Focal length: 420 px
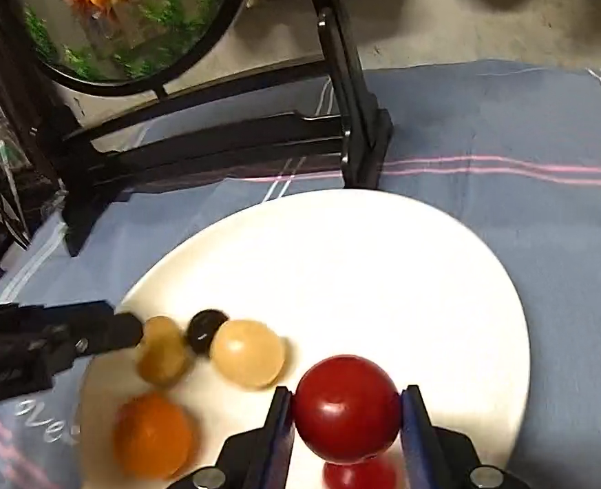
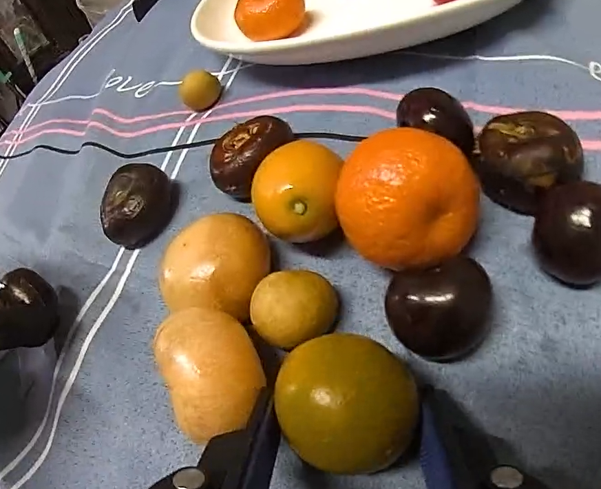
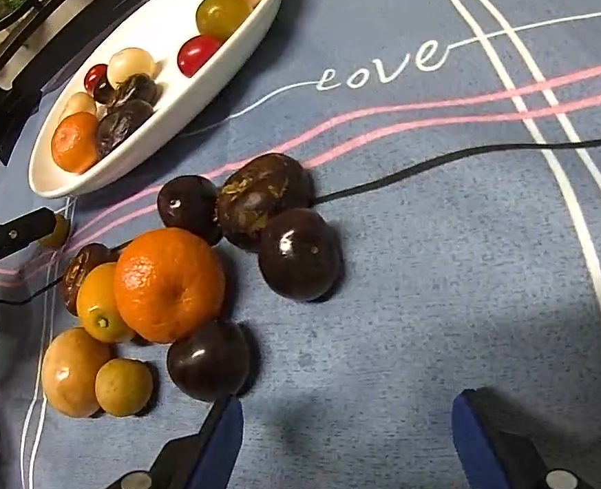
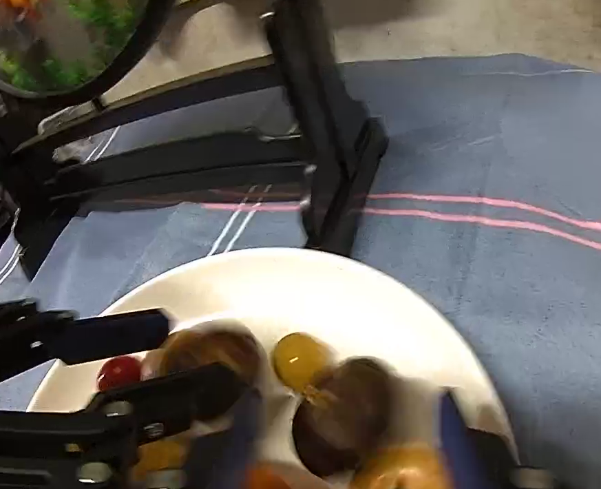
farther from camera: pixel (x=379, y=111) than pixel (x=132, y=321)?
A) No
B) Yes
B) Yes

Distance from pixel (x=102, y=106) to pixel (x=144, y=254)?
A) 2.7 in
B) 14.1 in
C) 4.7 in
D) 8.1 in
C) 4.7 in

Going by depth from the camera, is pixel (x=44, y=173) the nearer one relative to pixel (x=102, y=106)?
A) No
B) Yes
A) No

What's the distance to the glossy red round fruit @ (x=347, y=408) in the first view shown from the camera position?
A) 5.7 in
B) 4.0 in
B) 4.0 in

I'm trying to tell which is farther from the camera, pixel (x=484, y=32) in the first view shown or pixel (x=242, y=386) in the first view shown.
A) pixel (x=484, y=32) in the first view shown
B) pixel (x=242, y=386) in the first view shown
A) pixel (x=484, y=32) in the first view shown

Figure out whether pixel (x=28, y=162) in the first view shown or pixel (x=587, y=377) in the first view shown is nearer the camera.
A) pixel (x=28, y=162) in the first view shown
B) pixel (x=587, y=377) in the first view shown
B) pixel (x=587, y=377) in the first view shown

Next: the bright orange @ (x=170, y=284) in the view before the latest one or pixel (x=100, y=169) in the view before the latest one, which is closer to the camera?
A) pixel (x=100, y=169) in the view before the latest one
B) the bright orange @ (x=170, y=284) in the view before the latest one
B) the bright orange @ (x=170, y=284) in the view before the latest one

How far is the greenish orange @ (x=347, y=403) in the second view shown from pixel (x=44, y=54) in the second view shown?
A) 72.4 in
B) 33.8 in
A) 72.4 in

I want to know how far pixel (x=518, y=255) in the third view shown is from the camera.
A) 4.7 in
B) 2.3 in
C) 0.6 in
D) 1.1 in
A) 4.7 in

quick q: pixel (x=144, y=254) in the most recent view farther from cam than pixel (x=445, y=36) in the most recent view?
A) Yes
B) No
B) No

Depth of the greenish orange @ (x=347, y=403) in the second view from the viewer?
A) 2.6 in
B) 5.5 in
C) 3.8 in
C) 3.8 in

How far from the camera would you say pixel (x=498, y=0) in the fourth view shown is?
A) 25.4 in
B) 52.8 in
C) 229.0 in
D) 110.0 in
A) 25.4 in

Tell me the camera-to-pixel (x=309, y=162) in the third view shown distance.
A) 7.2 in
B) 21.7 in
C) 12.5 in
A) 7.2 in

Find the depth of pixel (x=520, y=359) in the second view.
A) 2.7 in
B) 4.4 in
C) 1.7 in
B) 4.4 in

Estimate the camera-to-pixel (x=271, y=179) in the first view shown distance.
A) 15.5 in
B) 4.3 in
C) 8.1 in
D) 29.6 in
A) 15.5 in

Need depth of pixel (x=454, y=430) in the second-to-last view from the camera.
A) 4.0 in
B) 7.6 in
A) 4.0 in

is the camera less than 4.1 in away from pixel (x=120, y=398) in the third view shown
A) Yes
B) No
B) No

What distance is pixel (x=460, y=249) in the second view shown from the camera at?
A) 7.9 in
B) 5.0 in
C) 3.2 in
B) 5.0 in

